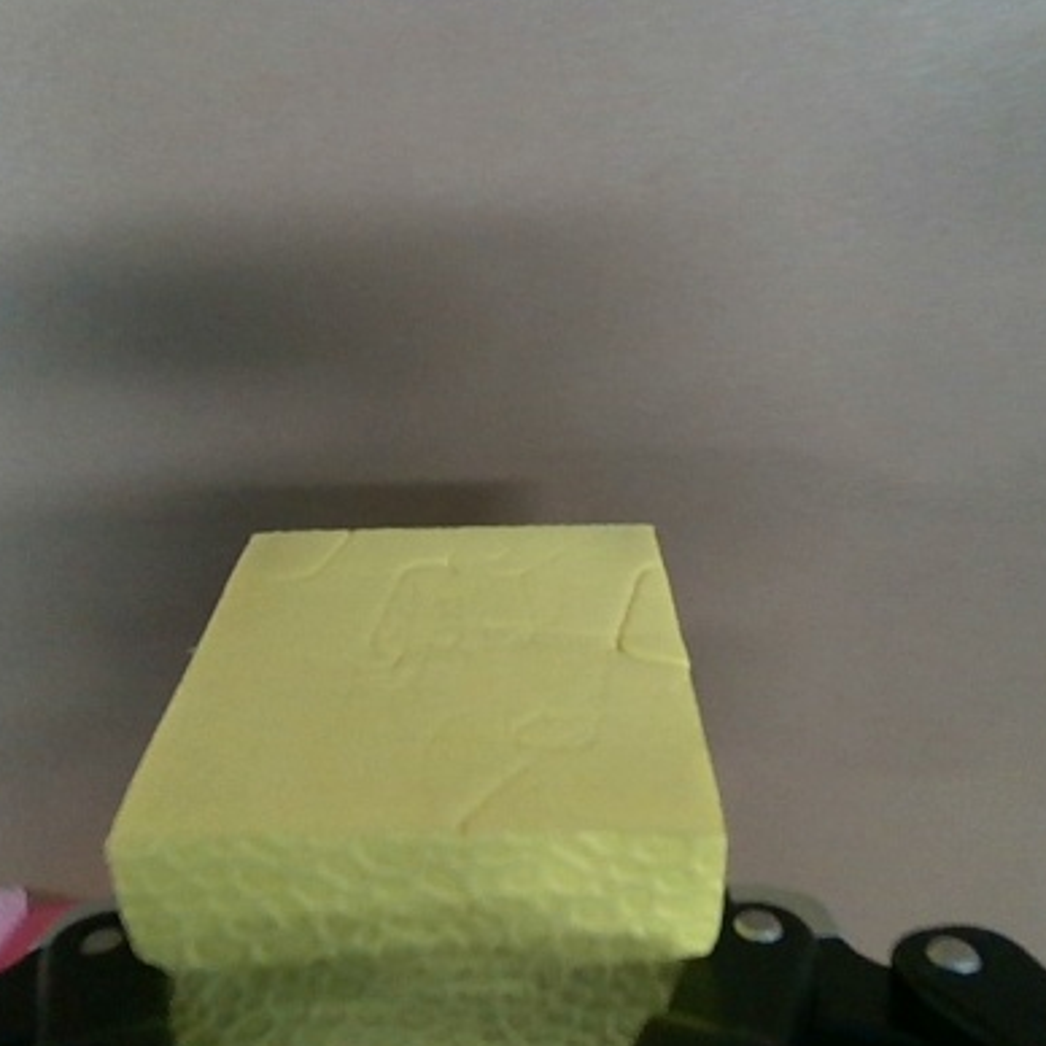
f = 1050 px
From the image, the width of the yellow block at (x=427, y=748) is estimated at 6 centimetres.
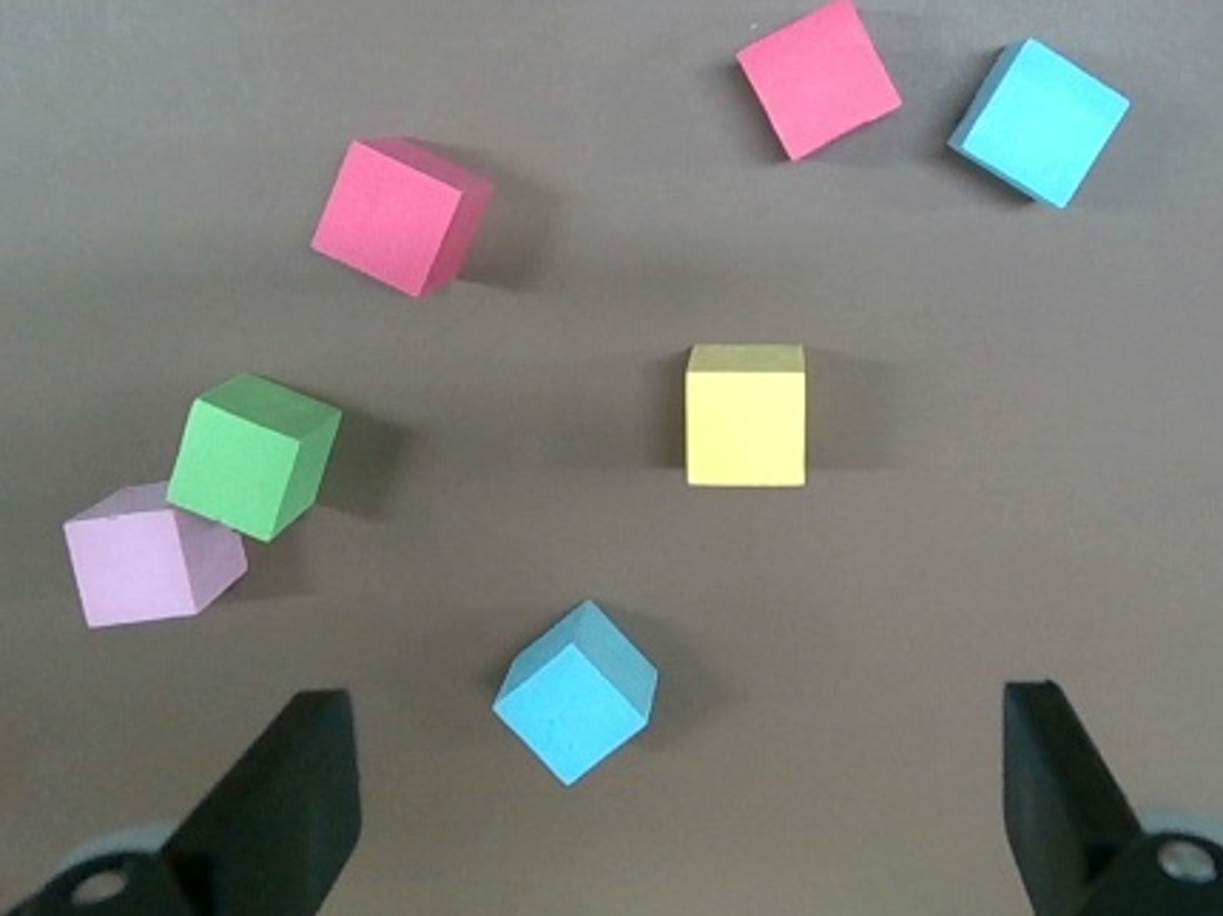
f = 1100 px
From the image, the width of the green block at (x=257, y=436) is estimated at 7 centimetres.
